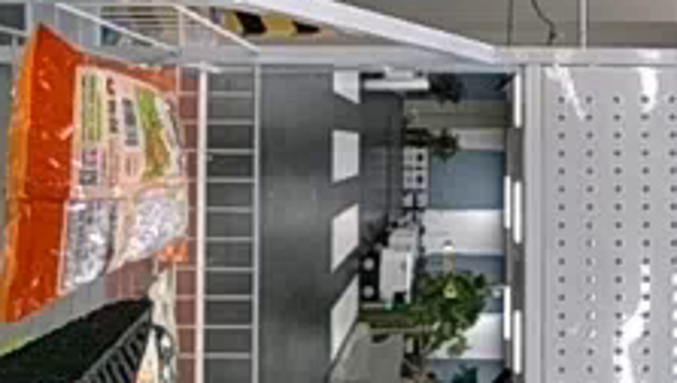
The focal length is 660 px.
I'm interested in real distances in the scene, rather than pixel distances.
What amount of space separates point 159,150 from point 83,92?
0.092 m

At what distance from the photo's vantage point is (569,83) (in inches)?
22.32

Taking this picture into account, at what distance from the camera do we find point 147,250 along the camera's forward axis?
51.9cm

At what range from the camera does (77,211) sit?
0.418m

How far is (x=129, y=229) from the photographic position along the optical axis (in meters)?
0.471

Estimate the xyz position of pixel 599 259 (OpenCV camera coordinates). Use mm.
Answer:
(234, 62, 574)

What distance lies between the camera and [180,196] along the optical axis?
0.556 m

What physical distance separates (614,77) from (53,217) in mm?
456

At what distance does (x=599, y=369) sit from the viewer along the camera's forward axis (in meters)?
0.580

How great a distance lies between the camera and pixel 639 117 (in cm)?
56.2

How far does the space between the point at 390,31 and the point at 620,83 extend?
0.240 metres

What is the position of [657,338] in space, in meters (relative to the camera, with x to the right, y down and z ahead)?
(0.286, 0.133, 0.573)

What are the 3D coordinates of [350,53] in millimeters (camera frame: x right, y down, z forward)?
(12, -127, 598)

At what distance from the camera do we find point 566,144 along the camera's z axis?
57.1cm

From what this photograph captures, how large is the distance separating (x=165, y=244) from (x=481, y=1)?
71.81 inches

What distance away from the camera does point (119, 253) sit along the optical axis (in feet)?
1.533
